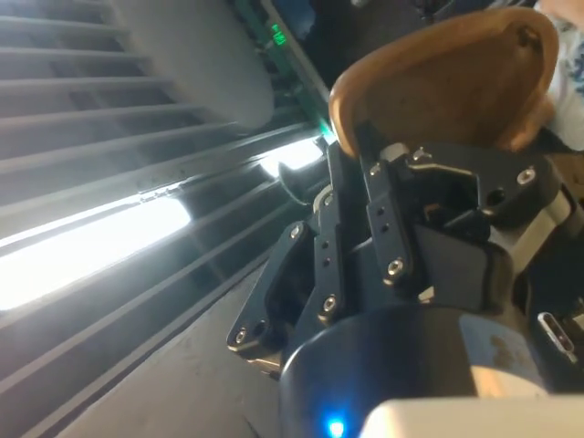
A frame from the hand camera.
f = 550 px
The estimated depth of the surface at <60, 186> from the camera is 240.8 centimetres.
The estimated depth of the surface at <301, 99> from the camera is 463.3 centimetres.
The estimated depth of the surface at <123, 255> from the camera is 242.7 centimetres.
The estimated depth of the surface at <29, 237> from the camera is 208.5 centimetres.
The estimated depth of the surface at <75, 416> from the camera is 209.0 centimetres.
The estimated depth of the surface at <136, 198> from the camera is 262.0 centimetres.
